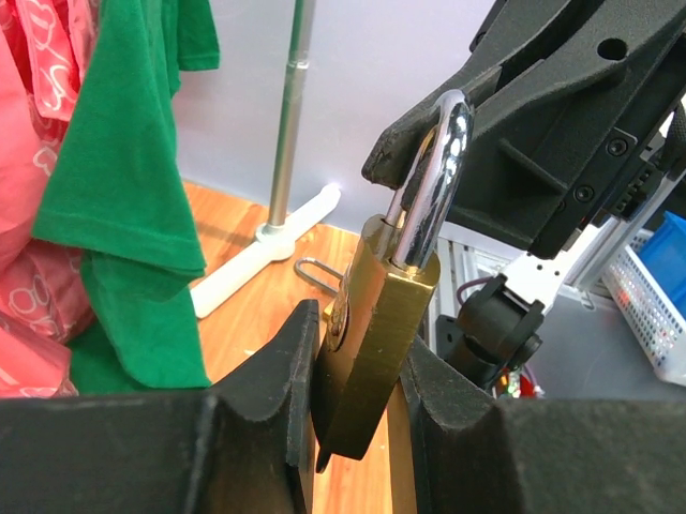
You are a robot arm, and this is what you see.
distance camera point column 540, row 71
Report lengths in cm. Roughly 13.1 centimeters.
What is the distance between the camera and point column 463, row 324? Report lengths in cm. Roughly 49.5 centimeters.
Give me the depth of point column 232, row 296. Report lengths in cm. Roughly 57.6 centimeters.
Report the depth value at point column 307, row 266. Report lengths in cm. Roughly 66.0 centimeters.
